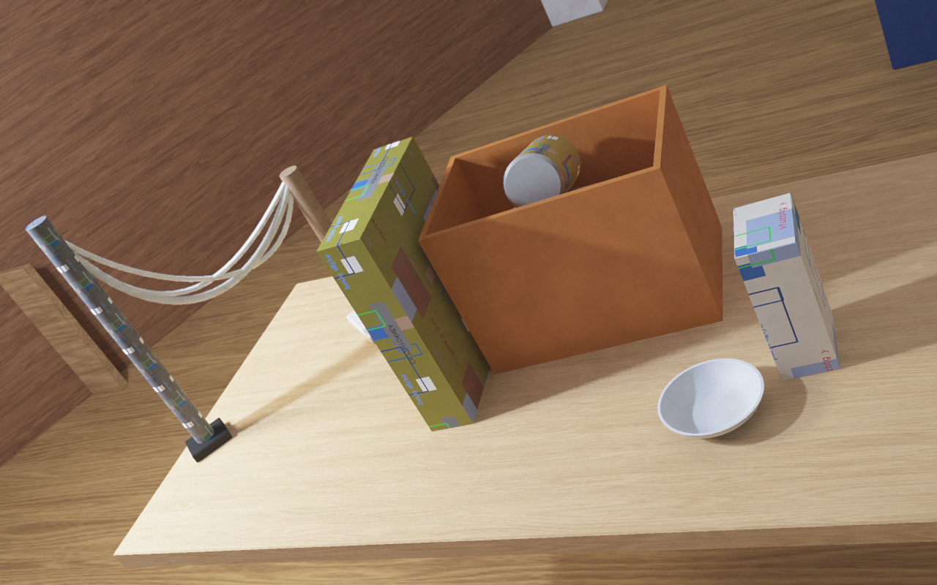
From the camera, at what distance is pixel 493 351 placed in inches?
52.03

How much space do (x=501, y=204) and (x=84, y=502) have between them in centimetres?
199.9

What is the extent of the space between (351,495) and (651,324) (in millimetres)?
422

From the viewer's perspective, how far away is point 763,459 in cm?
102.9

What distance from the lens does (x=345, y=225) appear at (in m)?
1.185

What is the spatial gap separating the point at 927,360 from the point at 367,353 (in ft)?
2.558

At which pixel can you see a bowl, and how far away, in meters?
(711, 398), 1.125 meters

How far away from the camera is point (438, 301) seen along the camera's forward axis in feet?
4.170

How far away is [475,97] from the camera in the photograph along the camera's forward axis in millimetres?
4038

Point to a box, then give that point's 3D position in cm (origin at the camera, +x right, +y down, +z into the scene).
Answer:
(405,286), at (-7.3, -0.7, 120.6)

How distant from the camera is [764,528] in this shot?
96.5 cm

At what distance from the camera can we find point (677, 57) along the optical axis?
350.4 centimetres

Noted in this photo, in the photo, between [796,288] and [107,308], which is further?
[107,308]

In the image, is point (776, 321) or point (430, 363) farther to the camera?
point (430, 363)

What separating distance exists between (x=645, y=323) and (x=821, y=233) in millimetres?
247

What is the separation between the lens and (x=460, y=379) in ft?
4.190

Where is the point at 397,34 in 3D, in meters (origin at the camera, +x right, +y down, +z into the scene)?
(-0.262, -0.957, 3.864)

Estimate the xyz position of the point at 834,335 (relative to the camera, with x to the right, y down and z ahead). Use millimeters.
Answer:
(389, 46, 1108)

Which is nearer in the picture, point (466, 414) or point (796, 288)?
point (796, 288)
